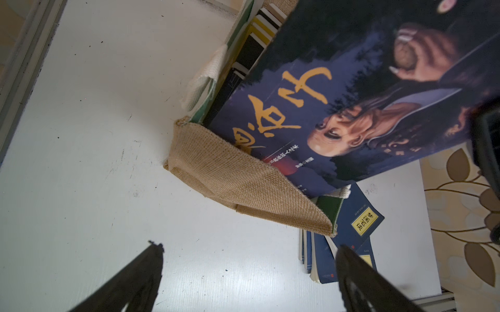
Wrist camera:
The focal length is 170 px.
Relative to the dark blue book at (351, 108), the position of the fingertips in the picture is lower.
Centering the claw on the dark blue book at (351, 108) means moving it 7 centimetres right and 6 centimetres up.
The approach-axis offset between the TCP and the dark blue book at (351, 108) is 6 centimetres.
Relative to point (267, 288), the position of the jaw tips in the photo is higher.
